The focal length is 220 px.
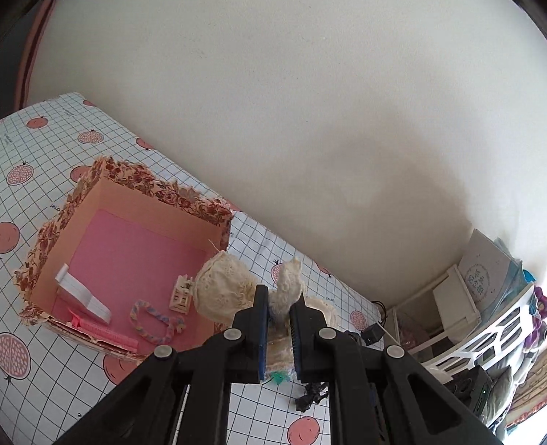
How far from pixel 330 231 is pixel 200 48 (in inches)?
23.79

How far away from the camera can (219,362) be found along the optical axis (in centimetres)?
6.2

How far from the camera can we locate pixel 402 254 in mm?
594

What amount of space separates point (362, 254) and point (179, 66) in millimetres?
739

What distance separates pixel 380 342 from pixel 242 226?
518 millimetres

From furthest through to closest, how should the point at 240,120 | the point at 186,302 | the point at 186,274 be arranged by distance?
1. the point at 240,120
2. the point at 186,274
3. the point at 186,302

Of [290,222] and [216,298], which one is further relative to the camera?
[290,222]

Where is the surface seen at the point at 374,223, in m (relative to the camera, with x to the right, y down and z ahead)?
(0.277, 0.001, 0.567)

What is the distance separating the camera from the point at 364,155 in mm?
483

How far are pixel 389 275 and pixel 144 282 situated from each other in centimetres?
67.9

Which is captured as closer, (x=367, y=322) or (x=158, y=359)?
(x=158, y=359)

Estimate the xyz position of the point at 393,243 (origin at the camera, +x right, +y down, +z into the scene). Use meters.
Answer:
(0.352, 0.059, 0.585)

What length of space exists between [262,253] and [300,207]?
6.73 inches

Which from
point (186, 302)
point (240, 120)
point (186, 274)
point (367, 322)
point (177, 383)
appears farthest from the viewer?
point (367, 322)

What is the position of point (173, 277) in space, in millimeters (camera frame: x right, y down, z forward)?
(-163, 88, 329)

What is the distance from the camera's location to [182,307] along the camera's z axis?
301 millimetres

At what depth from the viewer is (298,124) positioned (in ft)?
1.58

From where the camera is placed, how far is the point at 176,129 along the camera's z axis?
0.54 meters

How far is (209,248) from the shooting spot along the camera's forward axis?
38.4 centimetres

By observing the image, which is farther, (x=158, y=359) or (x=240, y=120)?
(x=240, y=120)

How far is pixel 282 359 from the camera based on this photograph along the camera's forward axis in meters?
0.11

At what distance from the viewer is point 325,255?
65.6 cm

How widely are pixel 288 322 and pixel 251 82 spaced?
0.51 meters
